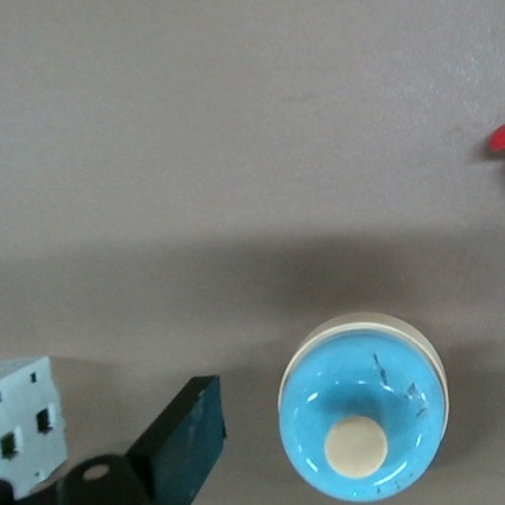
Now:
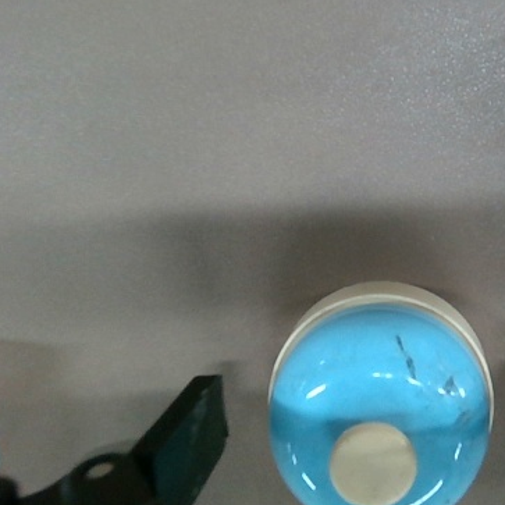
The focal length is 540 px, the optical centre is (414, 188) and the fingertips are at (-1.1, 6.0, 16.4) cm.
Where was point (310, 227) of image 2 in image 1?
[312, 264]
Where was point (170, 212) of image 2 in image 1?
[205, 247]
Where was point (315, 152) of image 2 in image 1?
[313, 213]
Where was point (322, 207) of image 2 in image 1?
[321, 250]
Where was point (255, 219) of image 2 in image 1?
[270, 254]
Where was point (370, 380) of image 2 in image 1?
[354, 386]
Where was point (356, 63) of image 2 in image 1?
[344, 146]
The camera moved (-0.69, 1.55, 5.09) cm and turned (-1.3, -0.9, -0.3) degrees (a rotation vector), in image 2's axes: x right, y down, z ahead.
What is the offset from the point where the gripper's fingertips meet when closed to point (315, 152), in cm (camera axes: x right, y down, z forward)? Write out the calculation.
In image 1: (313, 213)
Lens distortion: small
Without the rotation = (313, 213) rotated by (1.3, 0.9, 0.3) degrees = (322, 200)
Shift in y = 200 − 152 = 48 px
Pixels from centre = 200 − 188 = 12 px
Depth = (focal length × move down − pixels from centre × move ahead) ÷ shift = (540 × 1.55 − 12 × 5.09) ÷ 48 = (837 − 61.08) ÷ 48 = 775.92 ÷ 48 = 16.2 cm
Right of the camera = (x − centre x) × depth ÷ focal length = (315 − 414) × 16.2 ÷ 540 = -3.0 cm
Down from the camera = (y − centre y) × depth ÷ focal length = (152 − 188) × 16.2 ÷ 540 = -1.1 cm
From the fingertips = (right, down, depth) − fingertips = (-3.0, -1.1, 16.2) − (-1.1, 6.0, 16.4) = (-1.9, -7.1, -0.2) cm
Between the fingers? no
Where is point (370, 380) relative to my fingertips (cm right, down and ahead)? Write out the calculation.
In image 1: (354, 386)
Lens distortion: small
Without the rotation = (354, 386) rotated by (1.3, 0.9, 0.3) degrees = (362, 372)
Shift in x = 362 − 370 = -8 px, too small to triangulate
Depth ≈ 12.7 cm
Right of the camera = (x − centre x) × depth ÷ focal length = (370 − 414) × 12.7 ÷ 540 = -1.0 cm
Down from the camera = (y − centre y) × depth ÷ focal length = (380 − 188) × 12.7 ÷ 540 = 4.5 cm
From the fingertips = (right, down, depth) − fingertips = (-1.0, 4.5, 12.7) − (-1.1, 6.0, 16.4) = (0.1, -1.5, -3.7) cm
Between the fingers? no
